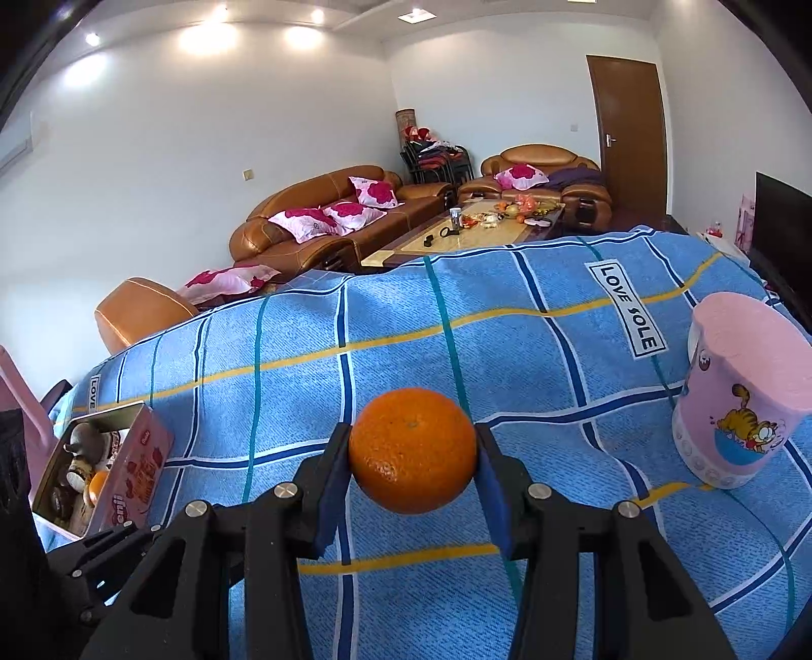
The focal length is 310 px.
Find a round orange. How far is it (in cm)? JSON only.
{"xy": [412, 450], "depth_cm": 9.4}
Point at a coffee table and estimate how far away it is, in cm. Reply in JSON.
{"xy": [480, 233], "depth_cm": 146.4}
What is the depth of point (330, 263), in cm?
186.7
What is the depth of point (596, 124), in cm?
238.5
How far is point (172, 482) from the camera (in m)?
0.187
